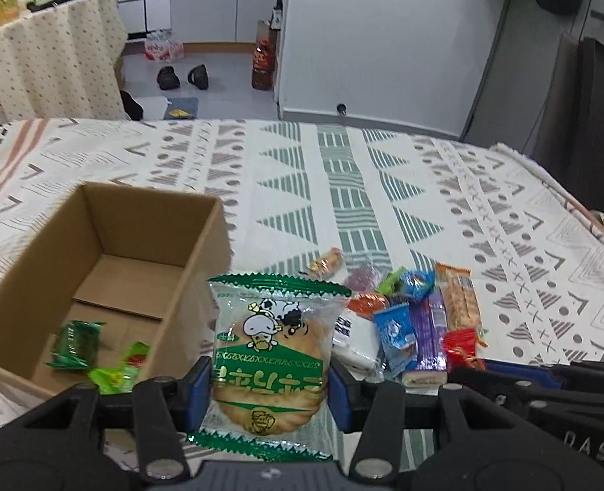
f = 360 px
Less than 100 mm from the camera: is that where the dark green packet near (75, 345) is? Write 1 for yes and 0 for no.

0

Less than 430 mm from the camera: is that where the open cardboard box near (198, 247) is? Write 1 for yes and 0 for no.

1

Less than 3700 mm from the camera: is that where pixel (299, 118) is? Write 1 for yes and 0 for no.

1

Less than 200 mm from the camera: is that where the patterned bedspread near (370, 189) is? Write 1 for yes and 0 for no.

0

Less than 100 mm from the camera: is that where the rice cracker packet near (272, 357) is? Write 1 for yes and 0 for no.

0

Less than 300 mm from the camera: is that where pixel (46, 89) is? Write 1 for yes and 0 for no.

0

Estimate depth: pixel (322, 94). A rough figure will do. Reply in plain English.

About 1552 mm.

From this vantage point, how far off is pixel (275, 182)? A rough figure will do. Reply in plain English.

About 495 mm.

